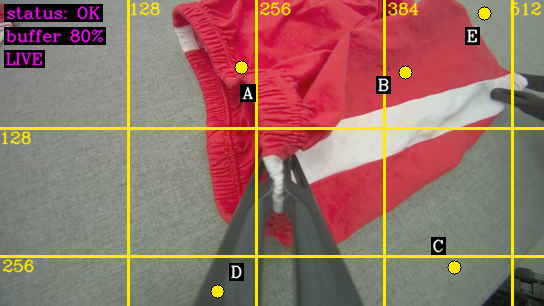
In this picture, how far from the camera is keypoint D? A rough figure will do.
0.05 metres

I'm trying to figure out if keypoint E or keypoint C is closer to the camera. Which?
Keypoint C

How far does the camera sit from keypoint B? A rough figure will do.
0.17 metres

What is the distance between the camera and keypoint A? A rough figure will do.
0.17 metres

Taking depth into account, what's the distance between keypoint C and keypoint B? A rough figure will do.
0.15 metres

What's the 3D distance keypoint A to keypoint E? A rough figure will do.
0.38 metres

